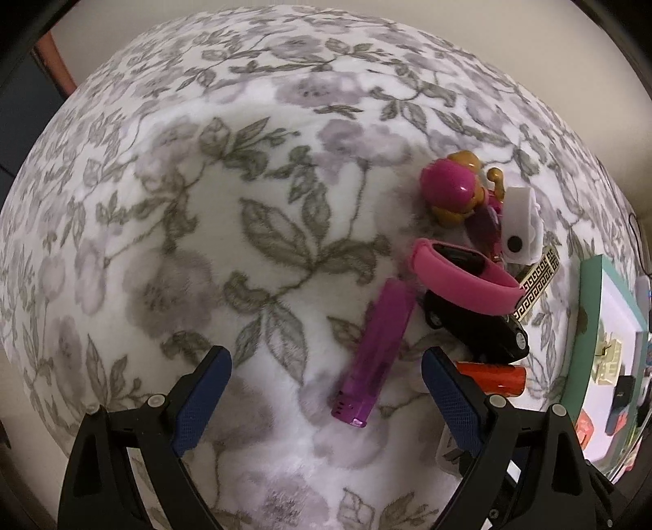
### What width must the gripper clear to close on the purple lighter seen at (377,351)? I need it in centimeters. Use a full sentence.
The purple lighter seen at (377,351) is roughly 2.1 centimeters across.

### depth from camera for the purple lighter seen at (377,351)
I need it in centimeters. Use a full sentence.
Looking through the camera, the purple lighter seen at (377,351) is about 12.2 centimeters away.

